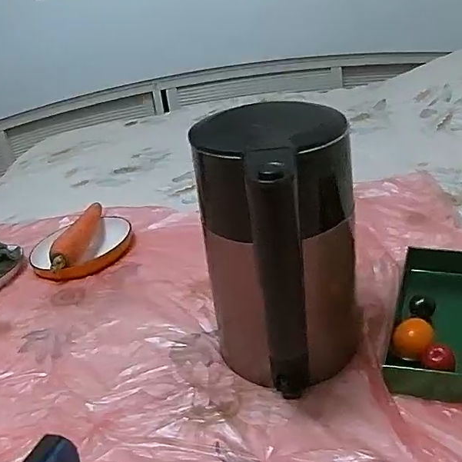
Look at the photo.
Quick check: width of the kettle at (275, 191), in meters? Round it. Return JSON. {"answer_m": 0.12}
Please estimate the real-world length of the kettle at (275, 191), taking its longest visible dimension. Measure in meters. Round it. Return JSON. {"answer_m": 0.26}
